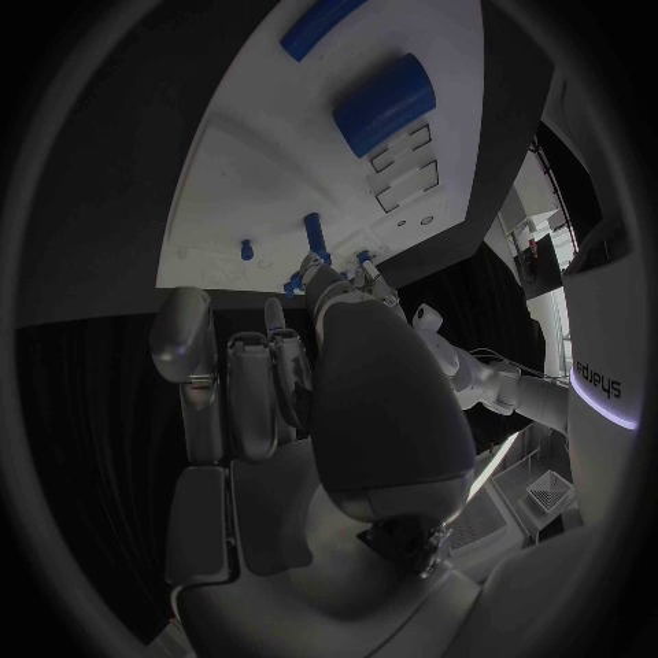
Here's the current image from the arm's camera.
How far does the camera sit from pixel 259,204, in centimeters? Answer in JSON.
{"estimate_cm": 13.9}
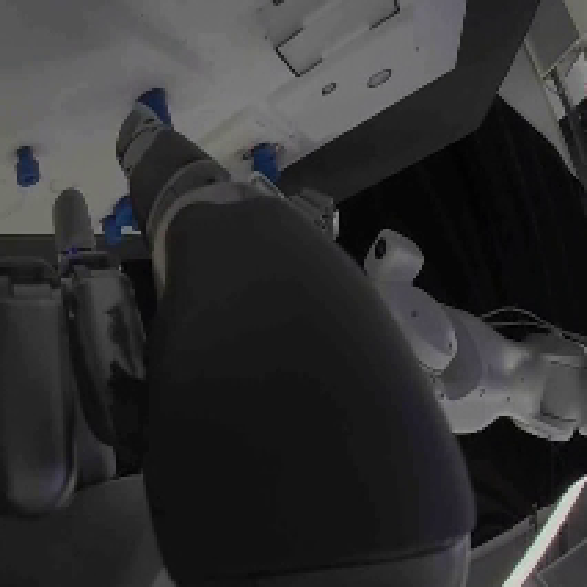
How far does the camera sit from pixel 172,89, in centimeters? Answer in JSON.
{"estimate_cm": 17.1}
